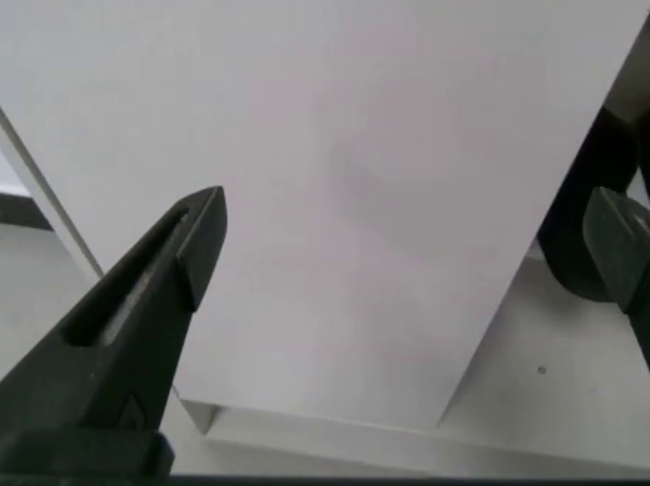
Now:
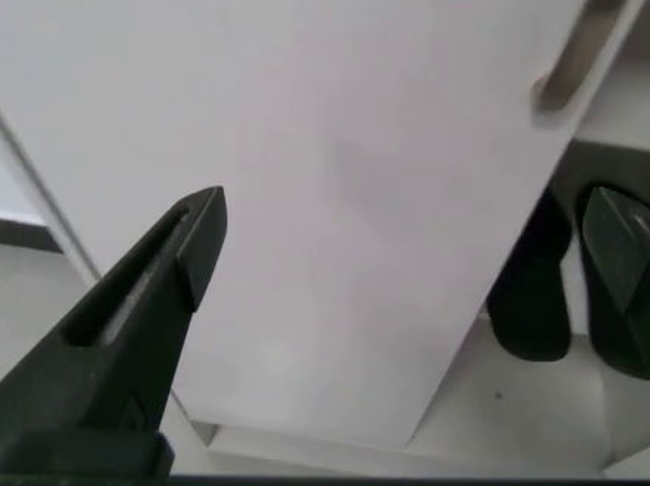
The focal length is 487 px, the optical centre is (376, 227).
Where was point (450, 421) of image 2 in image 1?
[486, 400]
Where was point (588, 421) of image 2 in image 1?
[647, 398]
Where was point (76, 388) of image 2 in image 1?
on the gripper
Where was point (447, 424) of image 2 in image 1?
[483, 403]
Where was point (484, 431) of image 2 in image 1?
[527, 411]
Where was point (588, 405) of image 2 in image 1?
[646, 380]
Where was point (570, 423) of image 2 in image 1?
[627, 400]
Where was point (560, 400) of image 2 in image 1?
[612, 375]
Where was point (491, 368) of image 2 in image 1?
[531, 341]
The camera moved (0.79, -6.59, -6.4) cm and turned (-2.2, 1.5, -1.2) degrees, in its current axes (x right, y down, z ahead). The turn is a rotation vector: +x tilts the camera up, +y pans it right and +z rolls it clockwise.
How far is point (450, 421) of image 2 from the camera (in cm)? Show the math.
Match in image 1: (486, 400)
Lens distortion: small
Corrected for the turn = (486, 400) rotated by (2.2, -1.5, 1.2) degrees = (468, 380)
Parallax in y = 380 - 421 = -41 px
Pixels from centre = 380 - 227 = 153 px
Depth = (focal length * move down - pixels from centre * move ahead) / parallax = (487 * (-6.59) - 153 * (-6.4)) / (-41) = (-3209.33 - (-979.2)) / (-41) = -2230.13 / (-41) = 54.4 cm
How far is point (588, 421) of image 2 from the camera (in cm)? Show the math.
Match in image 1: (647, 398)
Lens distortion: small
Corrected for the turn = (647, 398) rotated by (2.2, -1.5, 1.2) degrees = (624, 380)
Parallax in y = 380 - 421 = -41 px
Pixels from centre = 380 - 227 = 153 px
Depth = (focal length * move down - pixels from centre * move ahead) / parallax = (487 * (-6.59) - 153 * (-6.4)) / (-41) = (-3209.33 - (-979.2)) / (-41) = -2230.13 / (-41) = 54.4 cm
